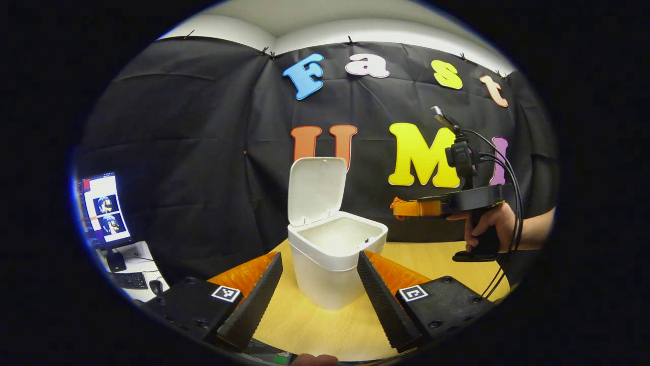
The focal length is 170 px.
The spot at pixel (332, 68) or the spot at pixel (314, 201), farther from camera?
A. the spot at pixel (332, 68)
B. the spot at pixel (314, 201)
A. the spot at pixel (332, 68)
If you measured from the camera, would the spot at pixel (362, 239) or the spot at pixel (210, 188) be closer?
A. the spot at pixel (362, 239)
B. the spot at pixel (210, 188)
A. the spot at pixel (362, 239)
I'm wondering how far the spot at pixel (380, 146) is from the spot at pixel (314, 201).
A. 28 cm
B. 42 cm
B. 42 cm
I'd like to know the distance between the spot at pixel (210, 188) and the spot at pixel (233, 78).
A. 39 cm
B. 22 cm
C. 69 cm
C. 69 cm
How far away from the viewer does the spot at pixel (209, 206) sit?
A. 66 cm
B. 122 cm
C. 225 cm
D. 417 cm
A. 66 cm
